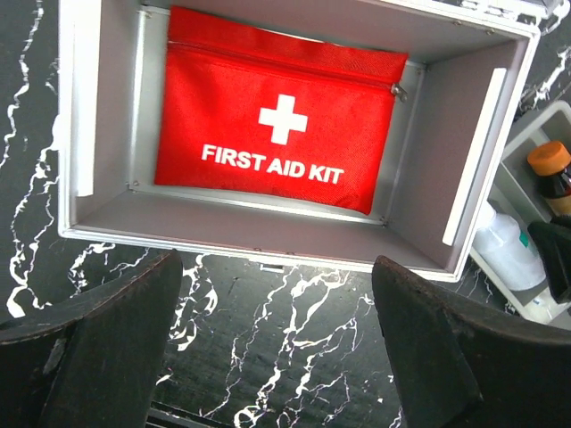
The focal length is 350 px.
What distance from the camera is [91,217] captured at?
0.220 m

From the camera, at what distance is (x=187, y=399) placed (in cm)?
37.7

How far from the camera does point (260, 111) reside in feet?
0.881

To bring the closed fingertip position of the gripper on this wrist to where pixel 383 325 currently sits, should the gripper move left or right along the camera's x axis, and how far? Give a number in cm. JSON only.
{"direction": "right", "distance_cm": 4.1}

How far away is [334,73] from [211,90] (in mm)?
94

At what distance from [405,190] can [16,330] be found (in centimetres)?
29.8

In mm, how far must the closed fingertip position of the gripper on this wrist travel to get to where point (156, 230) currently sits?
100

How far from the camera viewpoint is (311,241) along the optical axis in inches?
9.86

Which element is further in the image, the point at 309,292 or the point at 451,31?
the point at 309,292

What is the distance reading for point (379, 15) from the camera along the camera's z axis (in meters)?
0.204

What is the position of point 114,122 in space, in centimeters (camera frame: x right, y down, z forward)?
(-11.5, -6.6, 24.3)

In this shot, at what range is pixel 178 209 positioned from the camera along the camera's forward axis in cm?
27.3

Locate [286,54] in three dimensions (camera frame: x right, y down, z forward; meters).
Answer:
(0.006, -0.123, 0.265)

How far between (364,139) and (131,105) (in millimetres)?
194

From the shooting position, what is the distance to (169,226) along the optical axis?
228 mm

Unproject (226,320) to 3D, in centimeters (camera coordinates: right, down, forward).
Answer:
(-5.4, 10.6, 35.5)

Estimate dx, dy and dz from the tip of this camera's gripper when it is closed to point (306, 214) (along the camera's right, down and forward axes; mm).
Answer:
(27, -21, 177)

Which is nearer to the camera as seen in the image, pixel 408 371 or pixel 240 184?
pixel 408 371

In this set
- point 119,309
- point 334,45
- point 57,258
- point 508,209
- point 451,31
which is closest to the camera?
point 119,309

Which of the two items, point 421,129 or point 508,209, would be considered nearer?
point 421,129

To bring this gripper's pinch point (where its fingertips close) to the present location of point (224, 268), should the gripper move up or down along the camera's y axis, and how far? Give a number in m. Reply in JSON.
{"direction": "down", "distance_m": 0.032}

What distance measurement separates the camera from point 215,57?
10.30 inches

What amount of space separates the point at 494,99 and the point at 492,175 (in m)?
0.046

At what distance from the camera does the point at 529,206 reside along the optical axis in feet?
1.073

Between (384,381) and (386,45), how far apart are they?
34.7 centimetres

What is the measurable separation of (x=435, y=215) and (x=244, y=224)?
0.140m

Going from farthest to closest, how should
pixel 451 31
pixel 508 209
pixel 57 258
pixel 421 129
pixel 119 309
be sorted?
pixel 508 209 → pixel 57 258 → pixel 421 129 → pixel 451 31 → pixel 119 309
